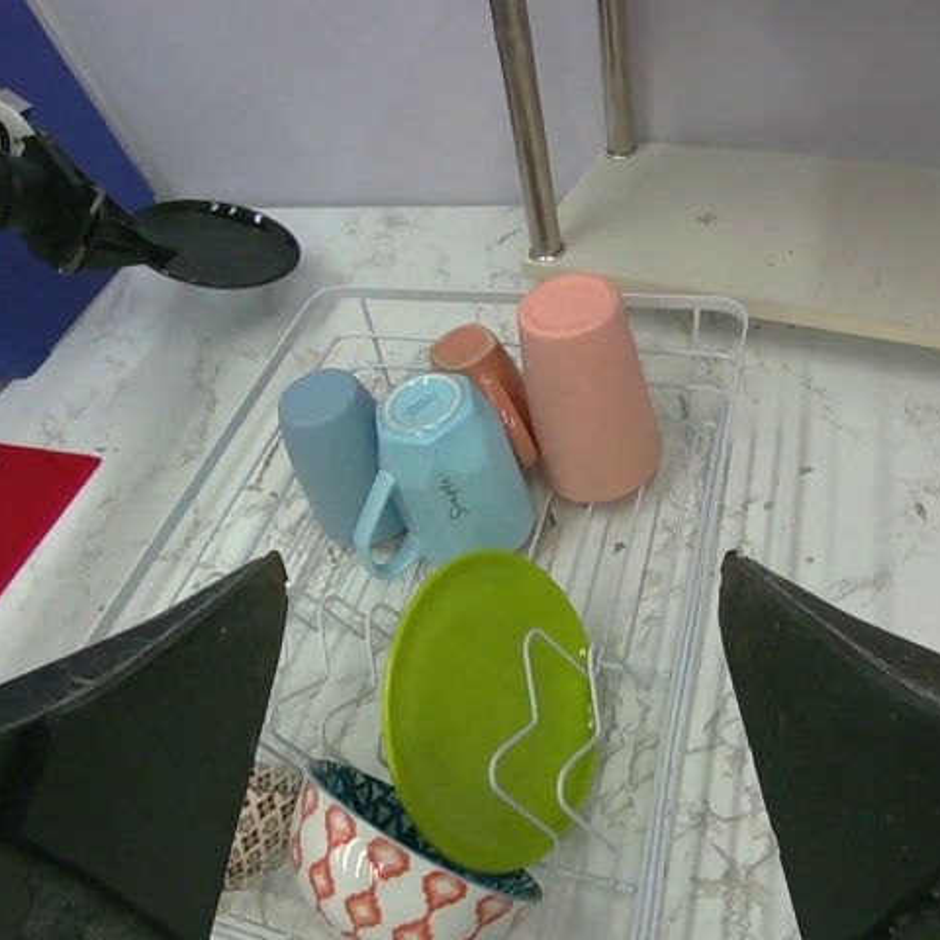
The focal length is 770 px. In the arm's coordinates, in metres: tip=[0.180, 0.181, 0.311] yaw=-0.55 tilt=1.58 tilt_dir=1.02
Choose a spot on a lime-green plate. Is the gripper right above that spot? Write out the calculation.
Lime-green plate: at (455, 694)
Going straight down, the gripper lands at: (623, 906)
Offset right in the picture ≈ -0.064 m
Offset up in the picture ≈ 0.073 m
Picture right, in the arm's axes = (cos(yaw), sin(yaw)) = (cos(-0.55), sin(-0.55)) = (0.853, -0.523)
Picture up, in the arm's axes = (-sin(yaw), cos(yaw)) = (0.523, 0.853)
Move = offset right * picture right + offset up * picture up = -0.064 * (0.853, -0.523) + 0.073 * (0.523, 0.853) = (-0.016, 0.096) m
Goal = tip + move = (0.180, 0.181) + (-0.016, 0.096) = (0.164, 0.277) m
Distance to move = sqrt((-0.016)^2 + 0.096^2) = 0.097 m
Lined up (within 0.02 m)? 0.097 >= 0.02, so no
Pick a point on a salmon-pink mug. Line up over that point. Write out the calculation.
Salmon-pink mug: at (598, 435)
Going straight down, the gripper lands at: (623, 906)
Offset right in the picture ≈ 0.014 m (measured parallel to the ground, though from here the point appears left of the landing spot)
Offset up in the picture ≈ 0.242 m
Picture right, in the arm's axes = (cos(yaw), sin(yaw)) = (cos(-0.55), sin(-0.55)) = (0.853, -0.523)
Picture up, in the arm's axes = (-sin(yaw), cos(yaw)) = (0.523, 0.853)
Move = offset right * picture right + offset up * picture up = 0.014 * (0.853, -0.523) + 0.242 * (0.523, 0.853) = (0.139, 0.199) m
Goal = tip + move = (0.180, 0.181) + (0.139, 0.199) = (0.319, 0.380) m
Distance to move = sqrt(0.139^2 + 0.199^2) = 0.243 m
Lined up to begin with (within 0.02 m)? 0.243 >= 0.02, so no
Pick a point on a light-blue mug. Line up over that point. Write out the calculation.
Light-blue mug: at (449, 470)
Going straight down, the gripper lands at: (623, 906)
Offset right in the picture ≈ -0.068 m
Offset up in the picture ≈ 0.197 m
Picture right, in the arm's axes = (cos(yaw), sin(yaw)) = (cos(-0.55), sin(-0.55)) = (0.853, -0.523)
Picture up, in the arm's axes = (-sin(yaw), cos(yaw)) = (0.523, 0.853)
Move = offset right * picture right + offset up * picture up = -0.068 * (0.853, -0.523) + 0.197 * (0.523, 0.853) = (0.045, 0.204) m
Goal = tip + move = (0.180, 0.181) + (0.045, 0.204) = (0.225, 0.385) m
Distance to move = sqrt(0.045^2 + 0.204^2) = 0.209 m
Lined up to begin with (within 0.02 m)? 0.209 >= 0.02, so no
